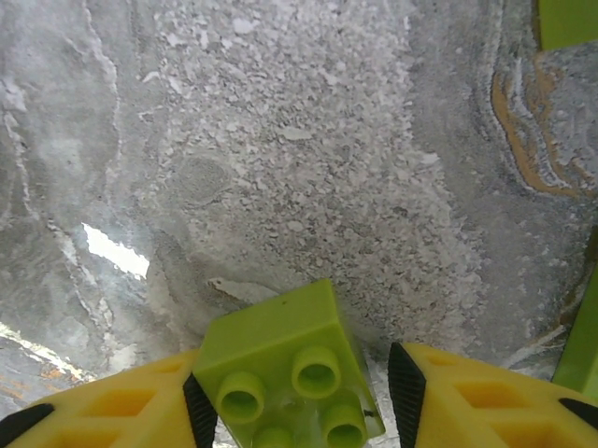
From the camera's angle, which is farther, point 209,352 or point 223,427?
point 223,427

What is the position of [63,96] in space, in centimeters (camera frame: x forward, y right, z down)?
(7.4, -4.8, -2.6)

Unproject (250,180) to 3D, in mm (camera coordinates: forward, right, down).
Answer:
(80, -11, -10)

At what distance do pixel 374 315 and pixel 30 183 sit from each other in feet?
0.278

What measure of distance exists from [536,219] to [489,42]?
41 millimetres

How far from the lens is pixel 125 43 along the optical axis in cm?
7.1

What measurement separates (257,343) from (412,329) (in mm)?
42

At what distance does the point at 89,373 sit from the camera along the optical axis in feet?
0.312

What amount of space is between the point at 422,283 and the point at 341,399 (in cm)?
3.3

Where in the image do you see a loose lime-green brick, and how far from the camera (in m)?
[285,358], 0.072 m

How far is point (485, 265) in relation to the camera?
0.288ft

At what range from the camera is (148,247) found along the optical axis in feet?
0.277

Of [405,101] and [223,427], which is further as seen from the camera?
[223,427]

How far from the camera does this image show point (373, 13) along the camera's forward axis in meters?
0.070

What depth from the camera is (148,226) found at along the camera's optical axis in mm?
83

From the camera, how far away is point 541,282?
0.090 metres

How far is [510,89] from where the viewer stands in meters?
0.075

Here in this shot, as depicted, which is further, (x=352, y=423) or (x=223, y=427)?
(x=223, y=427)
